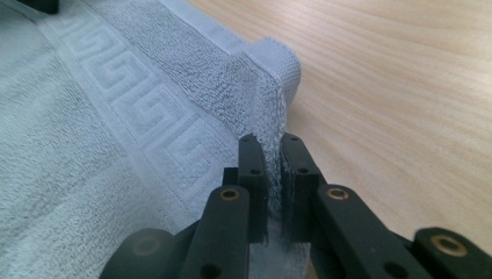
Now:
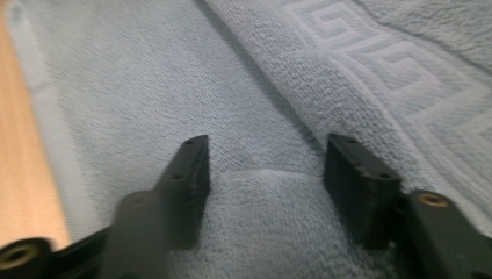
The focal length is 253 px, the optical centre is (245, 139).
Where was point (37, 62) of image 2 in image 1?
out of view
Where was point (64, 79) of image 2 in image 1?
out of view
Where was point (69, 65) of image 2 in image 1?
out of view
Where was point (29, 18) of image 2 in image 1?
out of view
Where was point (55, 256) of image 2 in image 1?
on the gripper
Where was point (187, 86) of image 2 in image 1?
out of view
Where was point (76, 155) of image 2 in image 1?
out of view
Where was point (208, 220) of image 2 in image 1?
out of view
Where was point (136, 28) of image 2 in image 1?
out of view
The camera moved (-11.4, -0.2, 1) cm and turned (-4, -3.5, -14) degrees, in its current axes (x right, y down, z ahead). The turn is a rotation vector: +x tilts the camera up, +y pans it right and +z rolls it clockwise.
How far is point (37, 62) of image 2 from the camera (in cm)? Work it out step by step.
Same point in image 1: out of view, so can't triangulate
Estimated depth ~ 18.6 cm
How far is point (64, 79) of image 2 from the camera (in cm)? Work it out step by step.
Same point in image 1: out of view, so can't triangulate
Estimated depth ~ 17.4 cm
